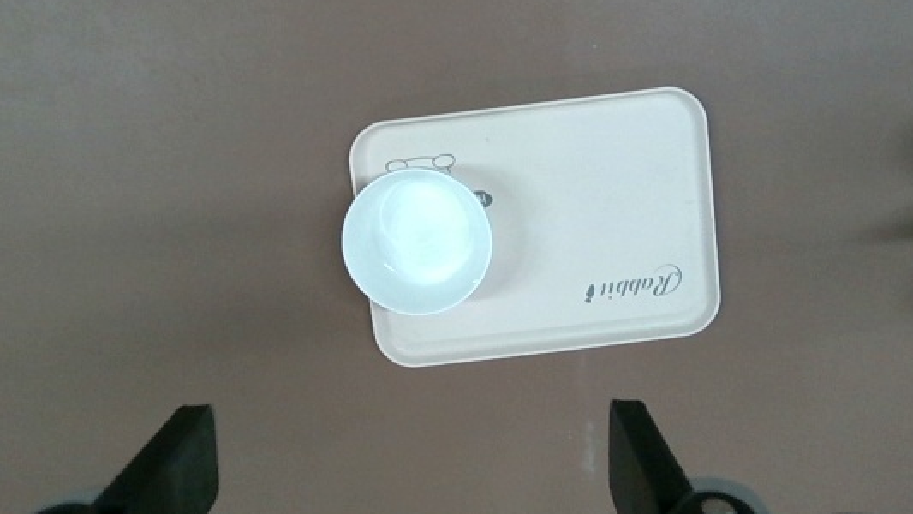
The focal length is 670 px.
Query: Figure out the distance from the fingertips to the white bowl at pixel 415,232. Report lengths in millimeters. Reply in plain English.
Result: The white bowl at pixel 415,232 is located 400 mm from the end effector's fingertips.
